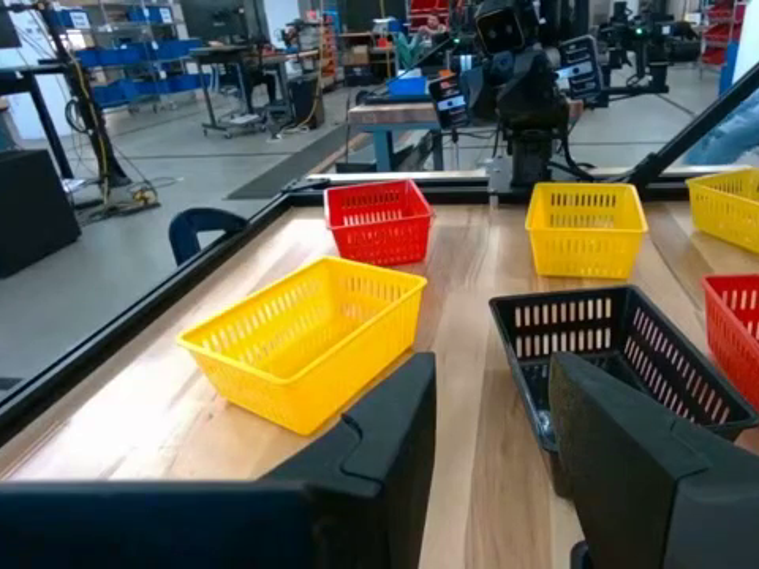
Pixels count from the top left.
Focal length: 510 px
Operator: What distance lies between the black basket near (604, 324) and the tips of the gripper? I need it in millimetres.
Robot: 305
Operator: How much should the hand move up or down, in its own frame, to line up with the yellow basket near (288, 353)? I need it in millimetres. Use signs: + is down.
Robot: 139
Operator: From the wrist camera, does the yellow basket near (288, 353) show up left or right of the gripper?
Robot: left
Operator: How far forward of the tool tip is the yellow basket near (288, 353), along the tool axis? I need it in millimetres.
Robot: 283
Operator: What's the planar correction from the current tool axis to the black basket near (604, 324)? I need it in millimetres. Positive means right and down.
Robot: 106, 105
